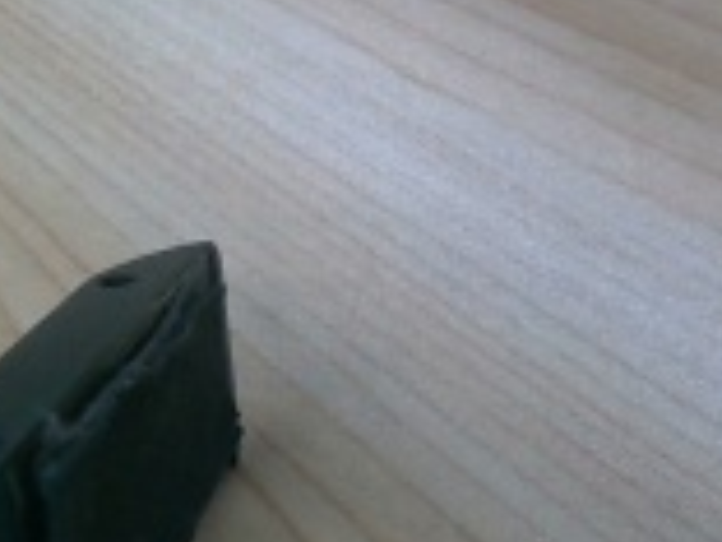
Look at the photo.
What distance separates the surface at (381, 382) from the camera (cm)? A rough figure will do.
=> Estimated at 11 centimeters.
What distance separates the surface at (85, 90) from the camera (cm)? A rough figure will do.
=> Estimated at 13 centimeters.
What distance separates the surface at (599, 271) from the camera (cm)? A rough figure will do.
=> Estimated at 11 centimeters.
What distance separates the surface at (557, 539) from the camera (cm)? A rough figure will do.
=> Estimated at 10 centimeters.
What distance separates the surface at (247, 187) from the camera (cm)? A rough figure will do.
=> Estimated at 12 centimeters.
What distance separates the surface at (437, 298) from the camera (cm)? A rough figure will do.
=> Estimated at 11 centimeters.
